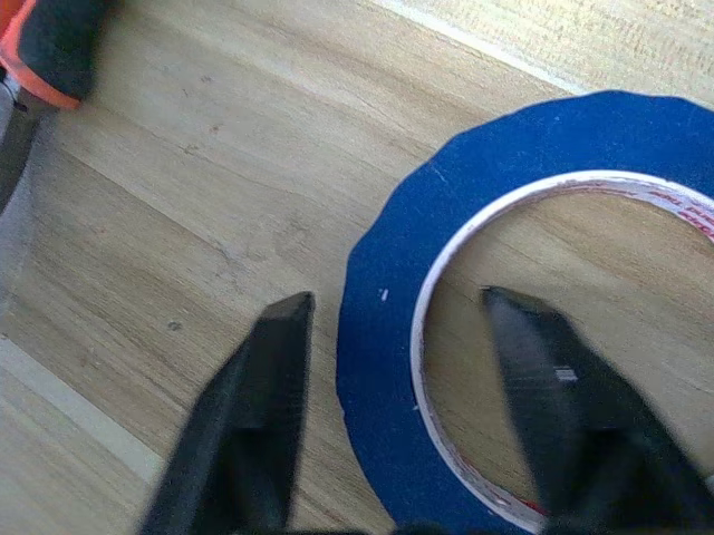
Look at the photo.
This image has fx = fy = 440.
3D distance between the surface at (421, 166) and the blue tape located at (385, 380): 5.1 cm
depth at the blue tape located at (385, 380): 10.1 cm
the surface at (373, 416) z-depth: 10.1 cm
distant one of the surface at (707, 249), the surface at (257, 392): the surface at (707, 249)
